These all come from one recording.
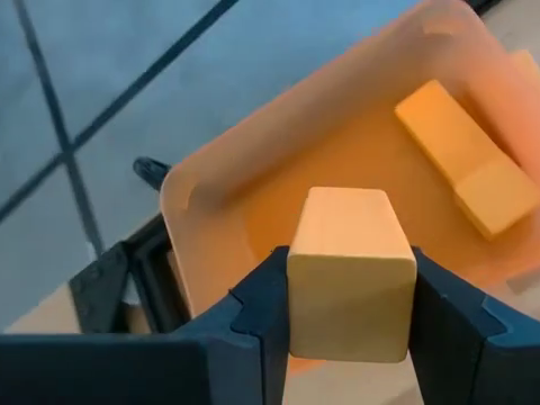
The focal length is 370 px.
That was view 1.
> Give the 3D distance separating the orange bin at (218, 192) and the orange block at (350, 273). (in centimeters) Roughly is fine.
18 centimetres.
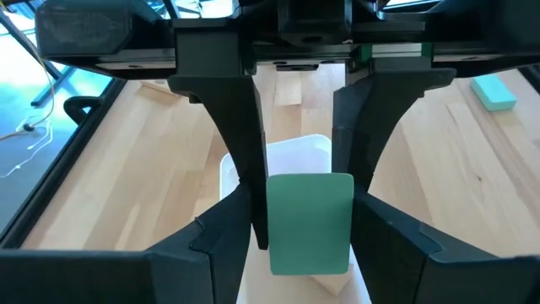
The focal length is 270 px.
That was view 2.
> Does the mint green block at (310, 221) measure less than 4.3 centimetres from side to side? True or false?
True.
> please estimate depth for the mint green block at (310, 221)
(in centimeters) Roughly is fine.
10 centimetres.
